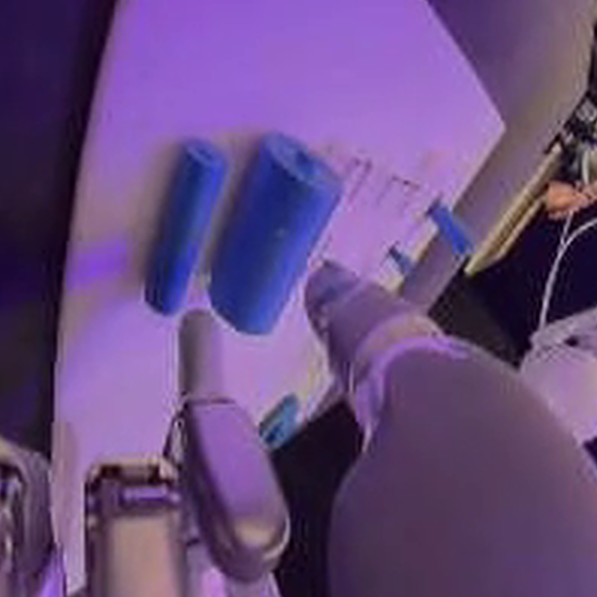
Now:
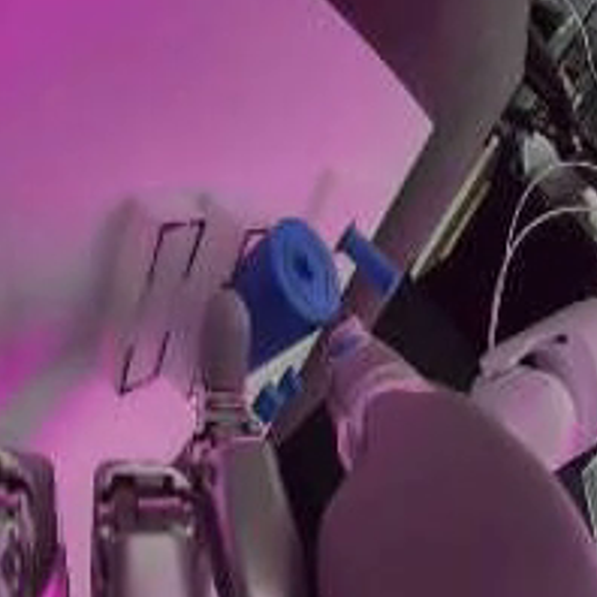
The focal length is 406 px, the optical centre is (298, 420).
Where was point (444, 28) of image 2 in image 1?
[521, 52]
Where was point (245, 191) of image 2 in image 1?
[381, 153]
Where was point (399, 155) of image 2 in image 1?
[472, 148]
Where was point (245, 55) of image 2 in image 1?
[401, 63]
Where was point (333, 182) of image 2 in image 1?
[432, 158]
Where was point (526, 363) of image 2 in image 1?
[569, 343]
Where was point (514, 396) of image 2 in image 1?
[554, 369]
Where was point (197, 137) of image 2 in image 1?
[367, 109]
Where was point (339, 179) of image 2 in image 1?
[435, 158]
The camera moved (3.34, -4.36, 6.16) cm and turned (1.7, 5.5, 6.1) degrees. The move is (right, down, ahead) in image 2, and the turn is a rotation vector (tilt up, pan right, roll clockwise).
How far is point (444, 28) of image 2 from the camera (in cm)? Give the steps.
Match in image 1: (521, 52)
Lens distortion: too large to triangulate
Depth by eye ≈ 19.3 cm
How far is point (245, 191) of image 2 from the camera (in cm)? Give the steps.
Match in image 1: (381, 153)
Lens distortion: too large to triangulate
Depth by eye ≈ 14.4 cm
